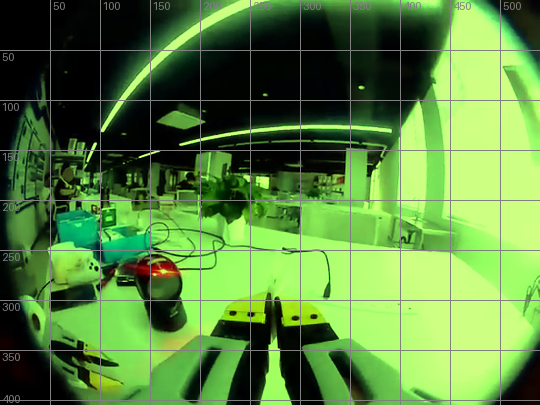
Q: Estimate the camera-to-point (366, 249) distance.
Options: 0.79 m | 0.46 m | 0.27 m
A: 0.79 m
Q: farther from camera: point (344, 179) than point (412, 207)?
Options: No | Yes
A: Yes
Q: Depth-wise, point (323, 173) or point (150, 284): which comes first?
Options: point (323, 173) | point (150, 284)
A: point (150, 284)
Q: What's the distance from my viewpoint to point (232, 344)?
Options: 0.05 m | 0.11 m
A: 0.05 m
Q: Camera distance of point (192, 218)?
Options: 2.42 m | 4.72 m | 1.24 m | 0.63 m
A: 1.24 m
